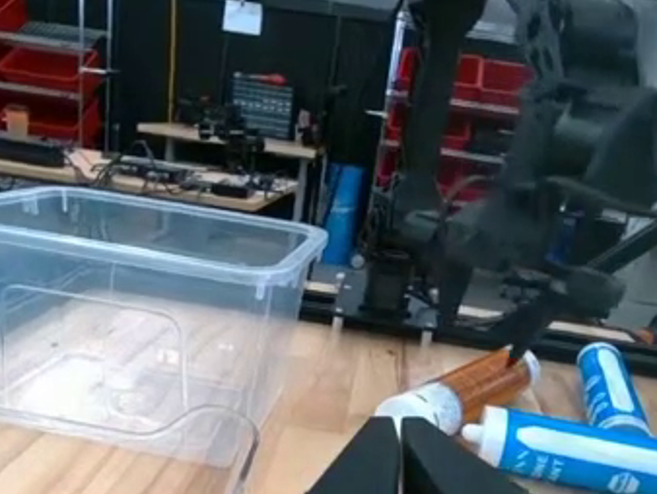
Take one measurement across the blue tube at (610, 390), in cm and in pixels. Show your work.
Actual size ≈ 4.5 cm
Edge pixels: (583, 397), (632, 386)
Apparent size = √((632 - 583)² + (397 - 386)²) = 50 px
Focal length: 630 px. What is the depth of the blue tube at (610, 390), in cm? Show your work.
Depth = focal length × actual size / apparent size = 630 × 4.5 / 50 = 56.7 cm
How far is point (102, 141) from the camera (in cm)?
489.6
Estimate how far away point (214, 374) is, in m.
0.448
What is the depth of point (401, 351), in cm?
72.2
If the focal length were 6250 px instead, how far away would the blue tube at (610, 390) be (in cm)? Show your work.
Depth = focal length × actual size / apparent size = 6250 × 4.5 / 50 = 562.5 cm
